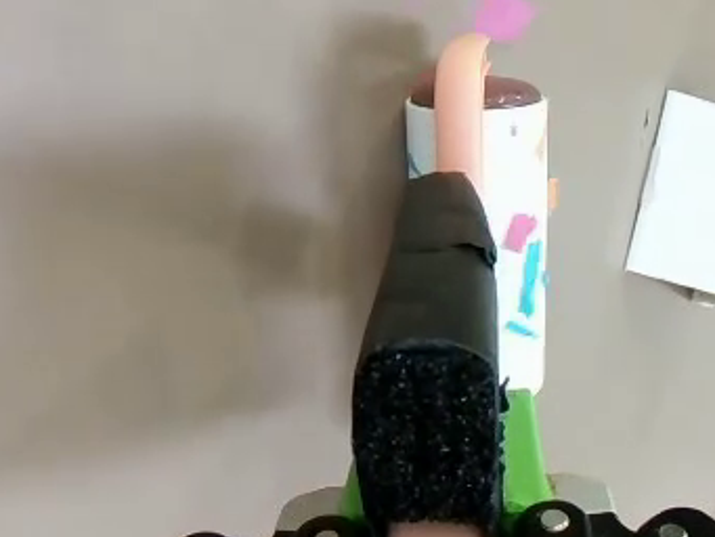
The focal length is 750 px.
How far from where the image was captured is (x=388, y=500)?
10.2cm

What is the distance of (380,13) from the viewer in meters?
0.221

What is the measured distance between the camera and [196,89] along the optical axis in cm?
18.4

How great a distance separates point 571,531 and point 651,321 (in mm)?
352

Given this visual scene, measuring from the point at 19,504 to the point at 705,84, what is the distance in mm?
422

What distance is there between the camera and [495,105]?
209 mm

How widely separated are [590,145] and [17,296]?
0.836 feet

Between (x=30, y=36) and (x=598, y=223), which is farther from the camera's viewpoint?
(x=598, y=223)

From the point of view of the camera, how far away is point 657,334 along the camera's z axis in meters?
0.434

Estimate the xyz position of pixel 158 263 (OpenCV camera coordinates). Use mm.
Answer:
(-51, -1, 187)

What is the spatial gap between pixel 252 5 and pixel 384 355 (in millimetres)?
126

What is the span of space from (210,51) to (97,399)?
0.092m

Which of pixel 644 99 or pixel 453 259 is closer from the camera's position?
pixel 453 259

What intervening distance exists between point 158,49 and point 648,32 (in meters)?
0.272

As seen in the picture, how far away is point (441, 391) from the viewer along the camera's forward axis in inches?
3.84

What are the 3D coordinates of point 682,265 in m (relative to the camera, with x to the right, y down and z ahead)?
(0.172, -0.001, 0.376)

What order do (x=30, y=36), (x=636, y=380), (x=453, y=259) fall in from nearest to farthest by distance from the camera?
(x=453, y=259) → (x=30, y=36) → (x=636, y=380)

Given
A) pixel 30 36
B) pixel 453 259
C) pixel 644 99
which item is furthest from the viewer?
pixel 644 99

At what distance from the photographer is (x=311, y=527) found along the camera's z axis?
109mm

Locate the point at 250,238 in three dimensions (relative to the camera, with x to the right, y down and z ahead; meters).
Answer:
(-0.029, -0.008, 0.206)

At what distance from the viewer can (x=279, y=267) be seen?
0.709 ft

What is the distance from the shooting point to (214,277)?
0.200 metres

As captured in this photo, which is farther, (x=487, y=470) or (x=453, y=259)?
(x=453, y=259)
